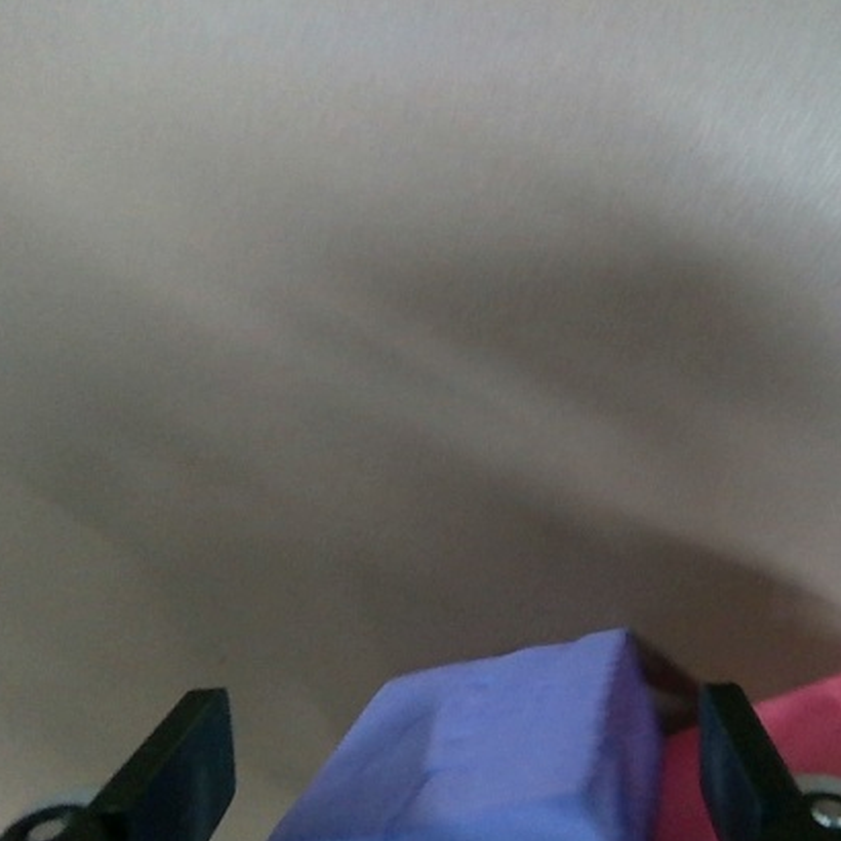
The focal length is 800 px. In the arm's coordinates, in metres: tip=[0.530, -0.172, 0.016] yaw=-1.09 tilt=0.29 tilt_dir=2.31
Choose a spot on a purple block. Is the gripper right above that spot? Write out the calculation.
Purple block: pixel (499, 776)
Going straight down, the gripper lands at: (467, 698)
Gap right in the picture: about 0.016 m
Gap up in the picture: about 0.005 m, after correcting for the viewing angle (in raw pixels, the point is below the landing spot)
Picture right, in the arm's axes = (cos(yaw), sin(yaw)) = (cos(-1.09), sin(-1.09)) = (0.462, -0.887)
Picture up, in the arm's axes = (-sin(yaw), cos(yaw)) = (0.887, 0.462)
Move = gap right * picture right + gap up * picture up = 0.016 * (0.462, -0.887) + 0.005 * (0.887, 0.462) = (0.012, -0.012) m
New position = tip + move = (0.530, -0.172) + (0.012, -0.012) = (0.542, -0.184) m
Length of the move = sqrt(0.012^2 + (-0.012)^2) = 0.017 m
Lined up (within 0.02 m)? 0.017 < 0.02, so yes
